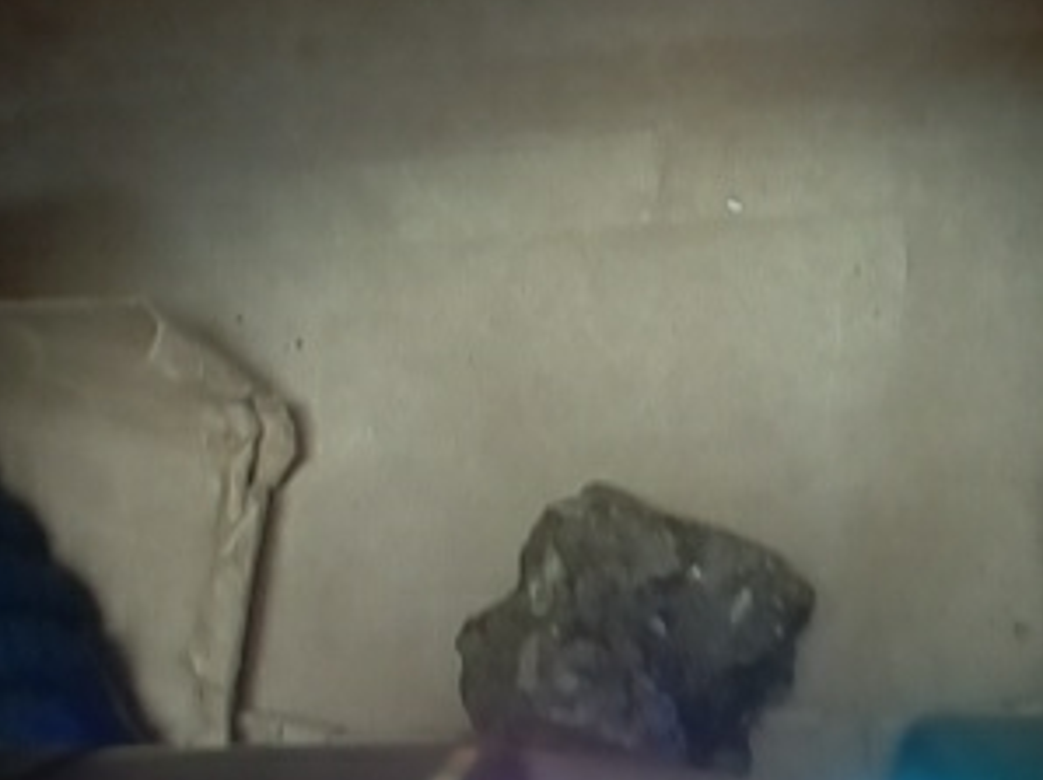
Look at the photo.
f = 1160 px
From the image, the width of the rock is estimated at 3.7 cm.
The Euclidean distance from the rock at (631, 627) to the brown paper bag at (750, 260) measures 4.7 cm.
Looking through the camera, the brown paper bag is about 14.2 cm away.
